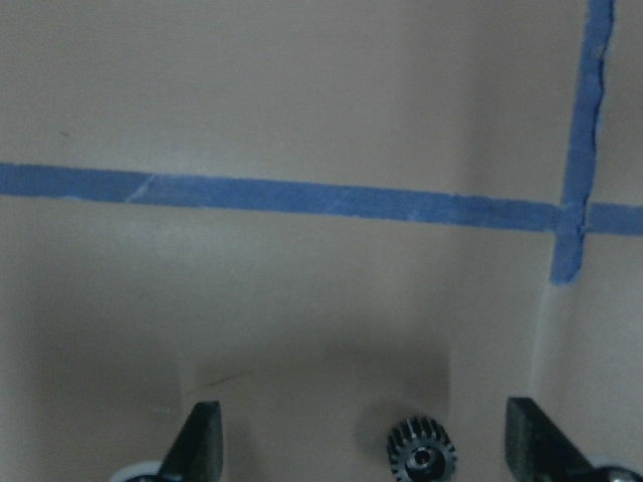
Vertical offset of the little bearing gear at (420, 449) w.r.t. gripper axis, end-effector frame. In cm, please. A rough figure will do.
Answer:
down: 1 cm
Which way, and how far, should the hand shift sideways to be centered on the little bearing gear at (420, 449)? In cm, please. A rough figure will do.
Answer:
right: 2 cm
